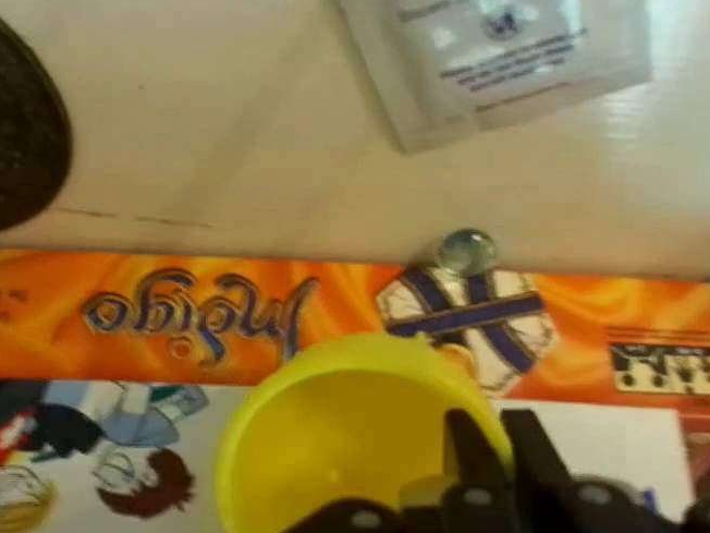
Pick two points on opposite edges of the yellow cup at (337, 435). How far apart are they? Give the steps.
Real size ≈ 5.9 cm
Endpoints: (214, 469), (485, 395)
Size in pixels = √((485 − 214)² + (469 − 395)²) = 281 px
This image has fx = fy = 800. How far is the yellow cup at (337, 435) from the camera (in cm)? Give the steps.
Distance = focal length × real size / size in pixels = 800 × 5.9 / 281 = 16.8 cm
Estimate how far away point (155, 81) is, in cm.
19.3
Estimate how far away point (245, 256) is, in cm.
24.7
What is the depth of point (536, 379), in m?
0.230
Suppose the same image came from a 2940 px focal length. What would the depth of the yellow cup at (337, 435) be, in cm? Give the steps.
Distance = focal length × real size / size in pixels = 2940 × 5.9 / 281 = 61.7 cm
